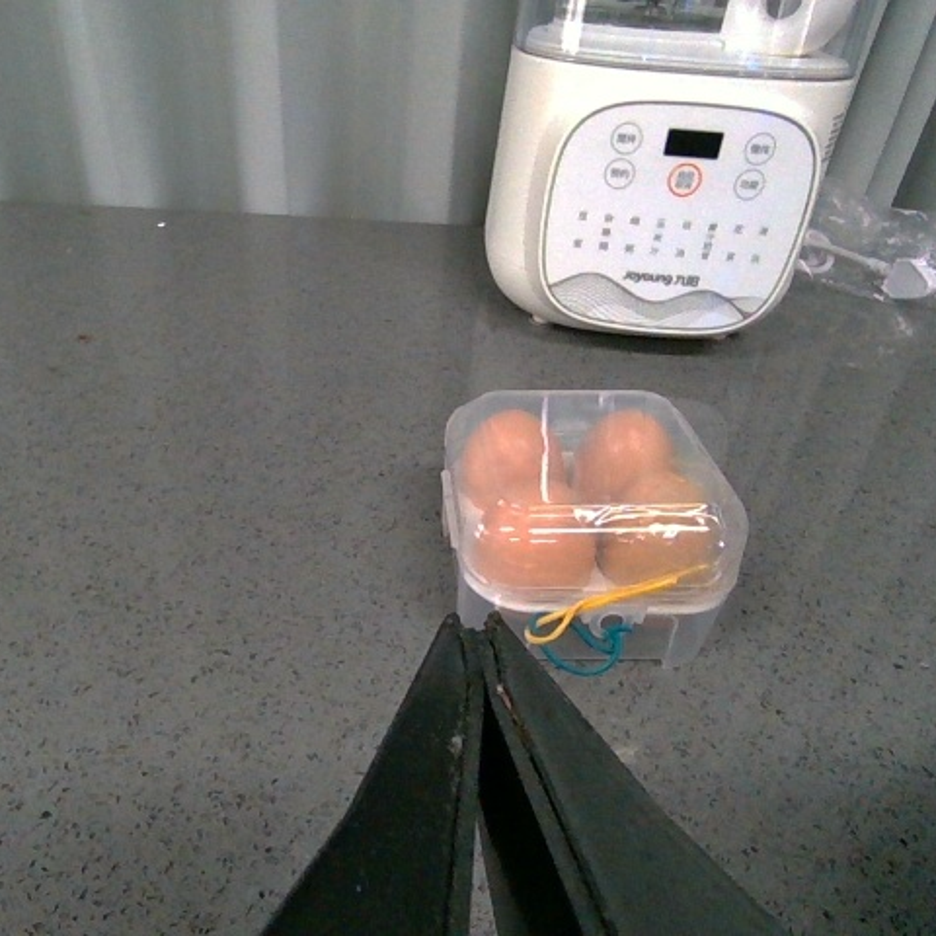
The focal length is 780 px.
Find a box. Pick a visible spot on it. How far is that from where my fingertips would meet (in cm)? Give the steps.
Where the fingertips would meet: at (459, 644), depth ~ 10.2 cm
Box: at (589, 506), depth ~ 26.1 cm
Ahead = object depth - fingertip depth = 26.1 - 10.2 = 15.9 cm
Right of the fingertips ~ 5.8 cm
Down from the fingertips ~ -1.3 cm
Total distance = sqrt(ahead**2 + right**2 + down**2) = sqrt(15.9**2 + 5.8**2 + (-1.3)**2) = 17.0 cm
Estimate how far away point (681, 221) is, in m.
0.459
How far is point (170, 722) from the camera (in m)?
0.259
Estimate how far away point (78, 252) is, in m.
0.635
